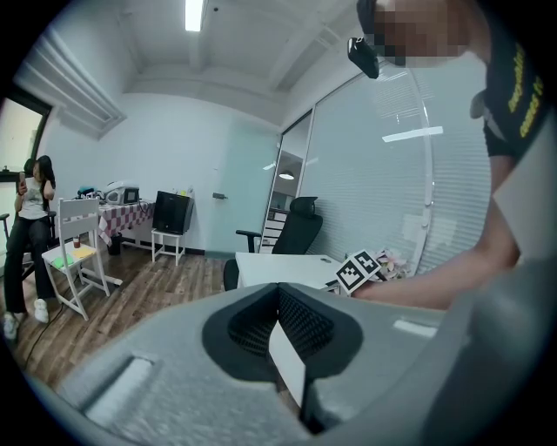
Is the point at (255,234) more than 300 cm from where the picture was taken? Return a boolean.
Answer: false
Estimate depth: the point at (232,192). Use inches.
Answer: roughly 79.2 in
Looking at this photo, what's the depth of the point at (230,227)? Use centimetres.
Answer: roughly 208.2 cm
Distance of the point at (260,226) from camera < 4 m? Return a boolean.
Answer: true
